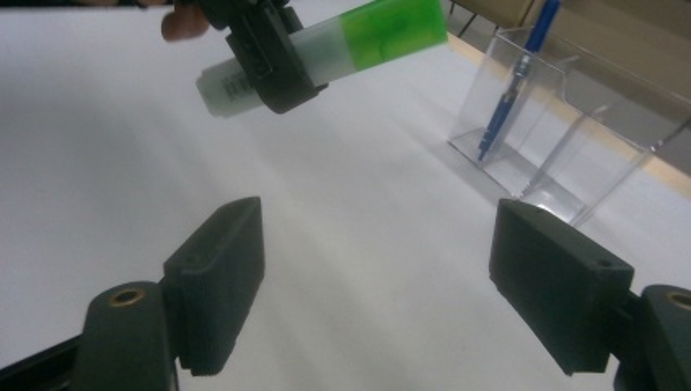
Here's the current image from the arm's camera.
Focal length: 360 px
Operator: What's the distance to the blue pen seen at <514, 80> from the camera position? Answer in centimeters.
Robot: Depth: 25.5 cm.
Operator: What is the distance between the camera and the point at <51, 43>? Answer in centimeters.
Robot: Depth: 32.4 cm.
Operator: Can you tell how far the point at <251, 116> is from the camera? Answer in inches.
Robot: Around 11.9 in.
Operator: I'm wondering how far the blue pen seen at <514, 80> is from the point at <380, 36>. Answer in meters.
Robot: Just about 0.157 m.
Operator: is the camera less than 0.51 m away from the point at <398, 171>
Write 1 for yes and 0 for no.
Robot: 1
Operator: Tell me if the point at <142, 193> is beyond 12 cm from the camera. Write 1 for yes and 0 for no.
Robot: 1
